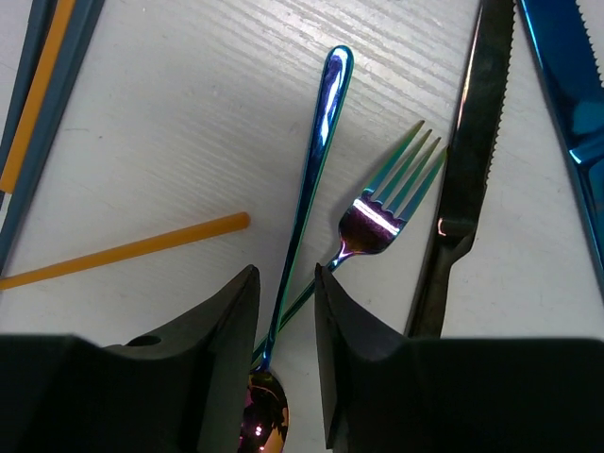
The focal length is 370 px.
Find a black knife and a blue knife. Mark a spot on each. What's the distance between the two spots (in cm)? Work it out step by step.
Black knife: pixel (483, 87), depth ≈ 14.7 cm
Blue knife: pixel (554, 24), depth ≈ 13.9 cm
Offset across the image ≈ 3.1 cm
Depth offset = 14.7 - 13.9 = 0.8 cm
Distance = √(offset across the image² + depth offset²) = √(3.1² + 0.8²) = 3.2 cm
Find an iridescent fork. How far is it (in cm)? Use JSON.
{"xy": [376, 217], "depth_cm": 15.3}
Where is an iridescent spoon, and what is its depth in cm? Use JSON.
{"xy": [265, 424], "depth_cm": 18.1}
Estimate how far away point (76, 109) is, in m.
0.153
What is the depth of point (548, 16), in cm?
13.8
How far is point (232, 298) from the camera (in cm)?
10.5
